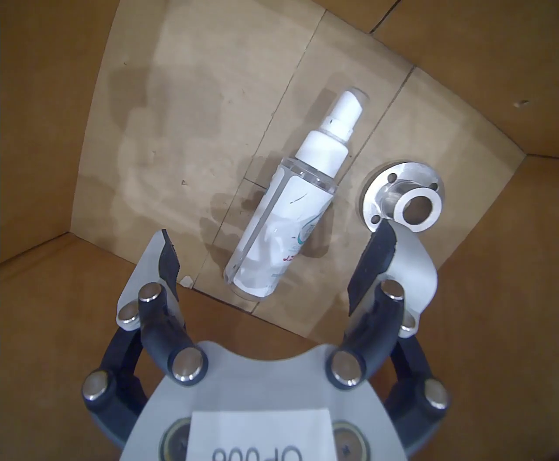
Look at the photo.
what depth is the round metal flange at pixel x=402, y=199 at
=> 125 mm.
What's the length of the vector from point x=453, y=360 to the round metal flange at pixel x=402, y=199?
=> 108 mm.
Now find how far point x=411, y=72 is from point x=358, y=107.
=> 49 mm.
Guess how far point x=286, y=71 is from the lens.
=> 125 mm.
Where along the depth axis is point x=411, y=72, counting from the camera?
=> 120 mm.
